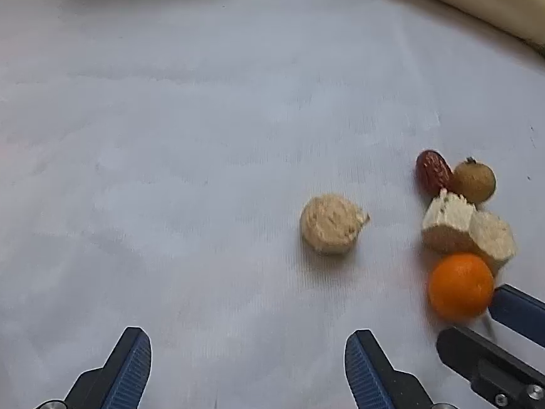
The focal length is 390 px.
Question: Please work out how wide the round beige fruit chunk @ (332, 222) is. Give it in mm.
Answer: Just about 25 millimeters.

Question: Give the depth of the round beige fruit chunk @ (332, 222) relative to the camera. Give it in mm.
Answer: The round beige fruit chunk @ (332, 222) sits about 156 millimeters away.

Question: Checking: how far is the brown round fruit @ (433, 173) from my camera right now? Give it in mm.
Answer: About 176 millimeters from the camera.

